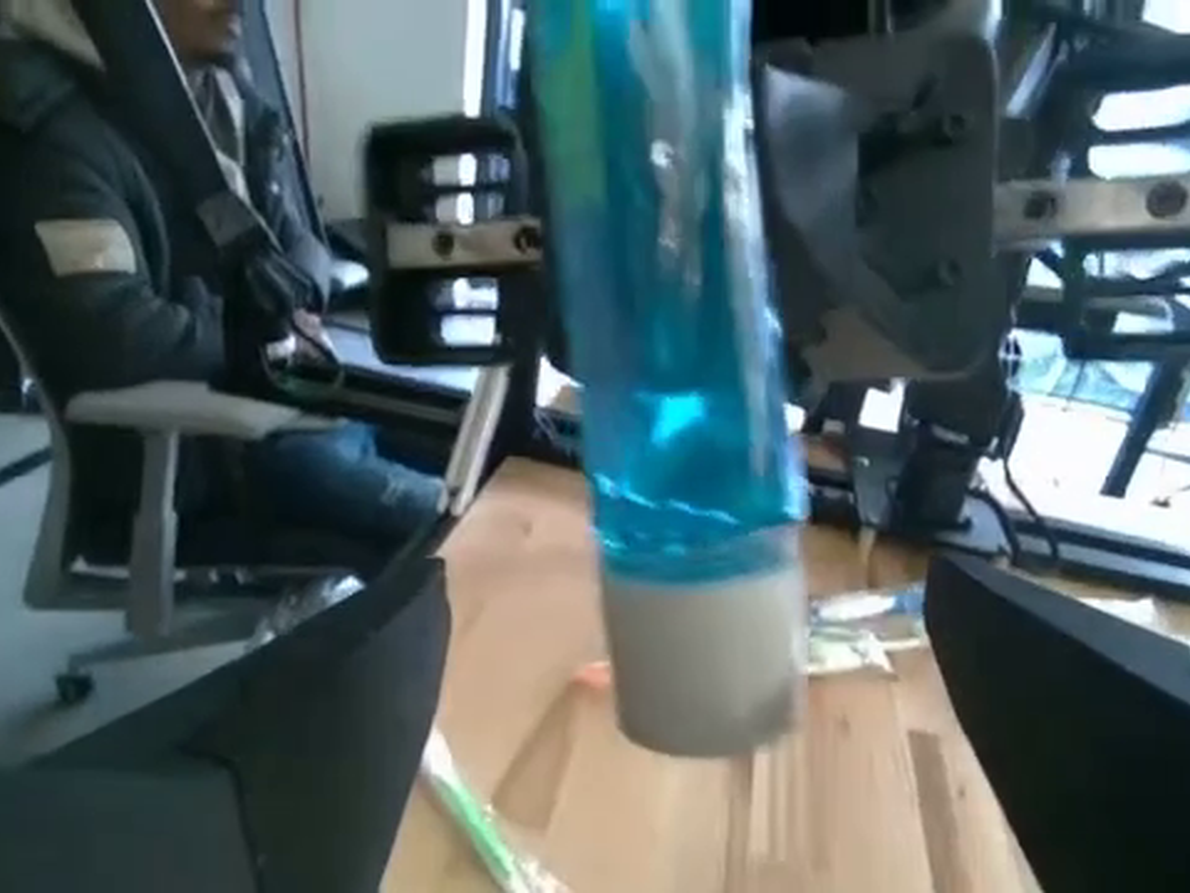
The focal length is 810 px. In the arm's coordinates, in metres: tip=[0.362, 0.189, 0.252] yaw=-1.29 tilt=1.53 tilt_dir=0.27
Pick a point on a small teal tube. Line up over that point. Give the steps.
Small teal tube: pixel (640, 60)
Going straight down, the gripper lands at: (703, 581)
Gap right in the image ~ -0.017 m
Gap up in the image ~ -0.002 m
Image right, in the arm's axes = (cos(yaw), sin(yaw)) = (cos(-1.29), sin(-1.29)) = (0.277, -0.961)
Image up, in the arm's axes = (-sin(yaw), cos(yaw)) = (0.961, 0.277)
Move = gap right * image right + gap up * image up = -0.017 * (0.277, -0.961) + (-0.002) * (0.961, 0.277) = (-0.007, 0.016) m
Goal = tip + move = (0.362, 0.189) + (-0.007, 0.016) = (0.355, 0.205) m
Length of the move = sqrt((-0.007)**2 + 0.016**2) = 0.017 m
Lined up to begin with (within 0.02 m)? 0.017 < 0.02, so yes
